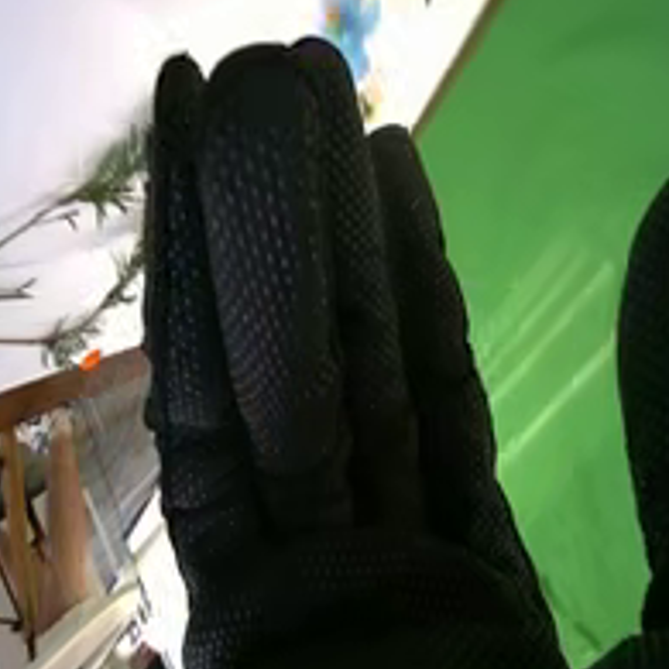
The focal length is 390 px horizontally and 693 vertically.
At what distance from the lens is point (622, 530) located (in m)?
1.168

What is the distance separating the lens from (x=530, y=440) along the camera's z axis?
1.264 m

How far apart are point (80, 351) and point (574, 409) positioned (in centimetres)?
132.6

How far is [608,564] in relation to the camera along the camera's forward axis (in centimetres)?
120.0

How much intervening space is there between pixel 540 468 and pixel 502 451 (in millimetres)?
123

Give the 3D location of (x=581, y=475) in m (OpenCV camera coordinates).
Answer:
(0.803, 0.257, 1.203)

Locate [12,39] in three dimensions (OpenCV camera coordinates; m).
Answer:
(-0.109, -0.056, 0.138)

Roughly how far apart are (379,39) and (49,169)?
21.9cm

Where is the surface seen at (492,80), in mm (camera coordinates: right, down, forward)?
(503, -455, 1204)

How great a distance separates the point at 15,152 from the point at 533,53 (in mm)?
1297

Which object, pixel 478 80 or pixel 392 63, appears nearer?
pixel 392 63

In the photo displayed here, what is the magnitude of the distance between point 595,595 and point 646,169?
2.552 ft

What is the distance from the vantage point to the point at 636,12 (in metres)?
1.001

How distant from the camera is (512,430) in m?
1.284

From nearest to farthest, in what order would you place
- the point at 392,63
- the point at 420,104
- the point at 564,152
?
the point at 392,63
the point at 420,104
the point at 564,152

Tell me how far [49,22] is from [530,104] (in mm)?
1279

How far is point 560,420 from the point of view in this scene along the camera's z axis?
1.212 m

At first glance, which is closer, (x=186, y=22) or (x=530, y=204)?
(x=186, y=22)

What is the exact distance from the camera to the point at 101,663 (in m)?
0.873

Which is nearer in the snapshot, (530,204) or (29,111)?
(29,111)

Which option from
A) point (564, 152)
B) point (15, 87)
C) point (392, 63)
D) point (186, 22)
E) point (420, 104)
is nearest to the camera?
point (15, 87)

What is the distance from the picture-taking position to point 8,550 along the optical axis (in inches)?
35.80

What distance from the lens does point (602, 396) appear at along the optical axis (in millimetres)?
1148
